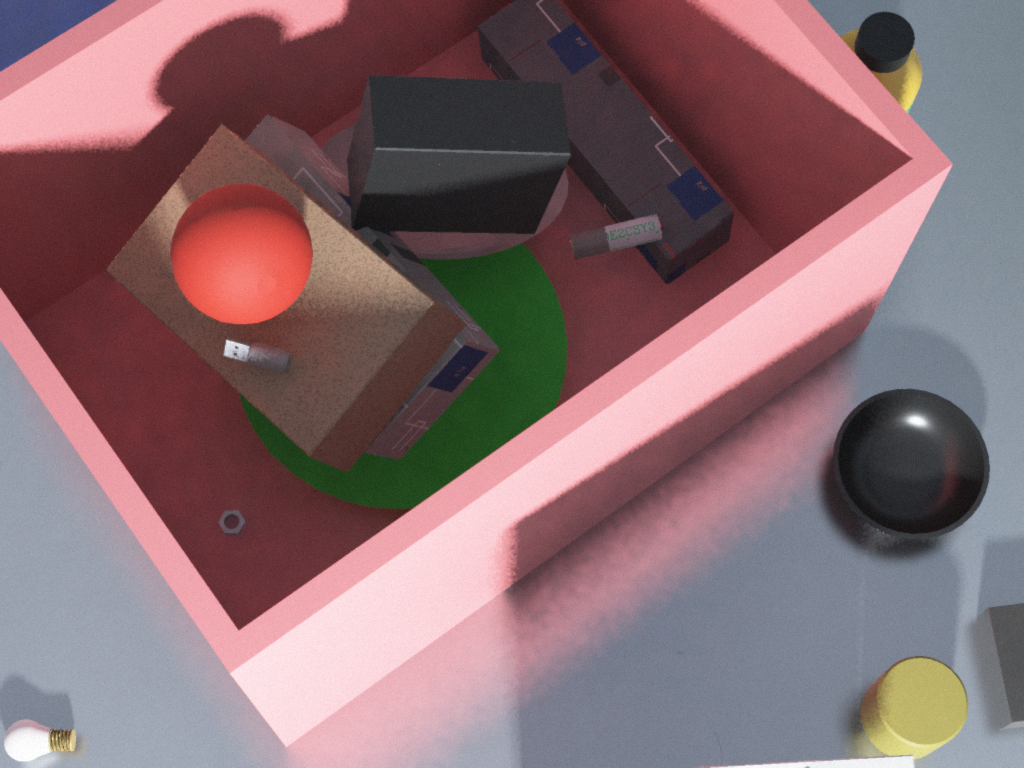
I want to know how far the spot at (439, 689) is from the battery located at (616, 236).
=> They're about 265 millimetres apart.
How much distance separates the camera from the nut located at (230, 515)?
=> The camera is 1033 millimetres from the nut located at (230, 515).
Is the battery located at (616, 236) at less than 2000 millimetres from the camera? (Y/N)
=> Y.
